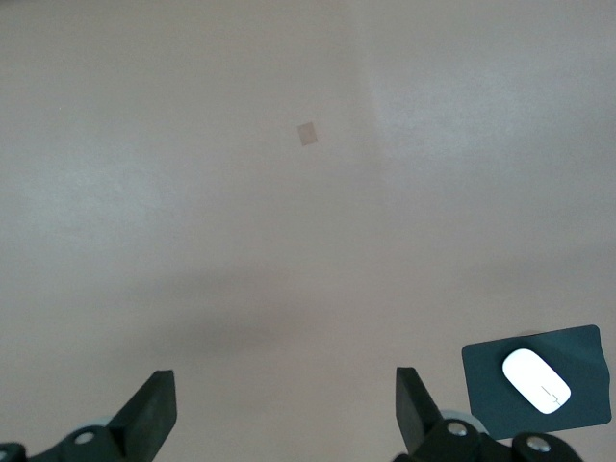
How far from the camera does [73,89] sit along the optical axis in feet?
1.79

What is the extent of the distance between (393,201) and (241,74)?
0.28 meters

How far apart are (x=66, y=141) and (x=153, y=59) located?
180 millimetres

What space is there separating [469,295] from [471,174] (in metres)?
0.18

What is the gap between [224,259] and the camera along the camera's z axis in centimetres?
56.4

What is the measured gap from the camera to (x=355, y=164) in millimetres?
540

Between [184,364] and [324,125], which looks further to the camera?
[184,364]

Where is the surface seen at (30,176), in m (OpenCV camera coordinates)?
(-0.427, -0.089, 0.563)

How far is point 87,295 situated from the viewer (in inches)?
22.86

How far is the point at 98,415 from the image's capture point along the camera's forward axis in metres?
0.60

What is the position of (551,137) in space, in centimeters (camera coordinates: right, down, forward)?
(34.0, -13.9, 52.3)

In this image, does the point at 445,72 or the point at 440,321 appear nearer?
the point at 445,72

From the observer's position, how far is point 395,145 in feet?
1.75

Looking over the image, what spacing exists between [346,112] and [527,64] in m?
0.26

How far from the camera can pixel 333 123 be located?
535 mm

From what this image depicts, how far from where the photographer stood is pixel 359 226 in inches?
21.65

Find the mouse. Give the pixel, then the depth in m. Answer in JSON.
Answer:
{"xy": [535, 379], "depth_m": 0.545}
